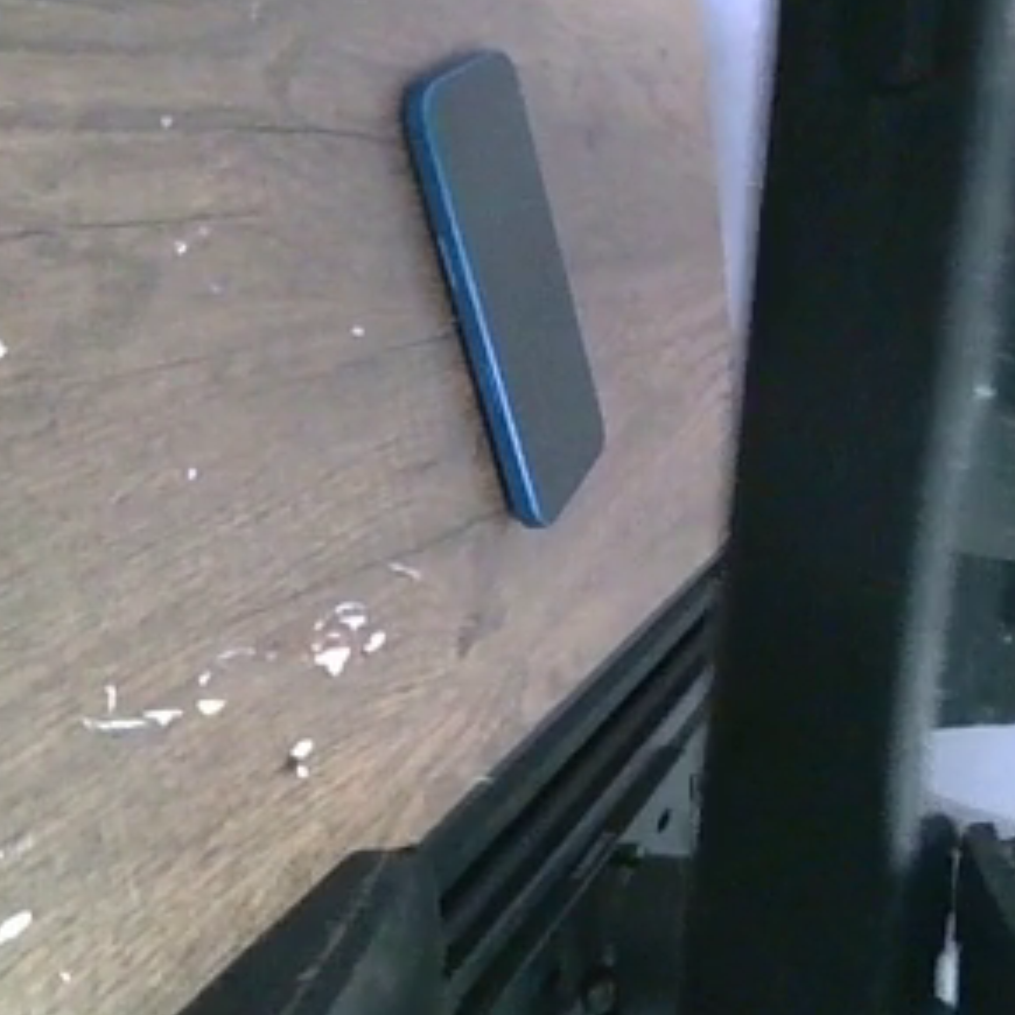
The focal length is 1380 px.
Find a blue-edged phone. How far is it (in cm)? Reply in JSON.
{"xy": [477, 166], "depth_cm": 42.1}
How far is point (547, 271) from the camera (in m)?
0.464
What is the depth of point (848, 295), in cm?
6.7
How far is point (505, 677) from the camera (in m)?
0.441
